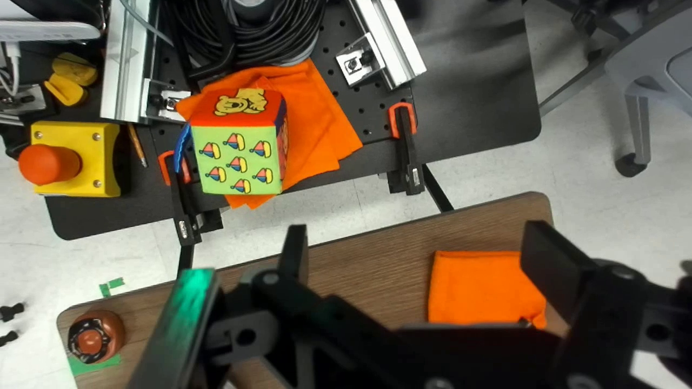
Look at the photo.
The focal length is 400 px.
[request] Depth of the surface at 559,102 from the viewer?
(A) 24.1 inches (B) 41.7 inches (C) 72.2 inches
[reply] B
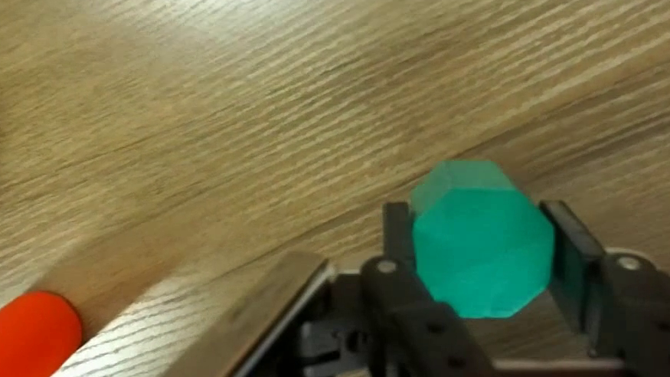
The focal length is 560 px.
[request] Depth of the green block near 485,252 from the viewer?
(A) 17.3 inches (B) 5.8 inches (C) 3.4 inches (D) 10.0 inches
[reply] B
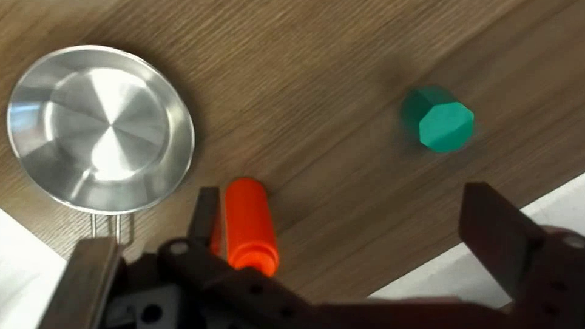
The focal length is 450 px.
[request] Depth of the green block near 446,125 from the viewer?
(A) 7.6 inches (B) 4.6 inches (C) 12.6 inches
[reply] C
